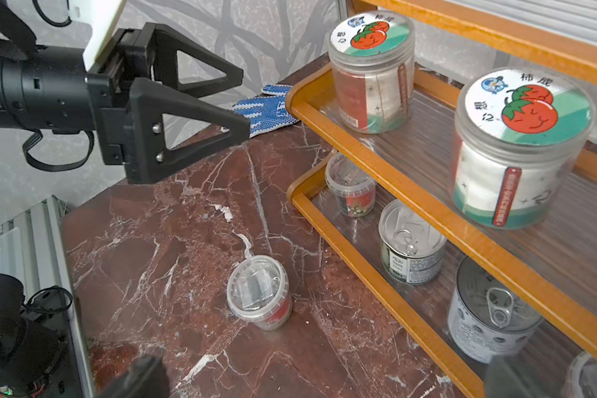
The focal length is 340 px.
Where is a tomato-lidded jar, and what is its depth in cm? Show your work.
Pixel: (371, 43)
Opposite edges: (333, 79), (413, 65)
Span in pixels = sqrt((413 - 333)^2 + (79 - 65)^2) = 81 px
Physical span: about 7.8 cm
Distance = focal length * physical span / span in pixels = 340 * 7.8 / 81 = 32.7 cm
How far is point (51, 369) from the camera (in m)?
0.412
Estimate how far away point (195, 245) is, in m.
0.509
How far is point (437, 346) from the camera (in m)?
0.347
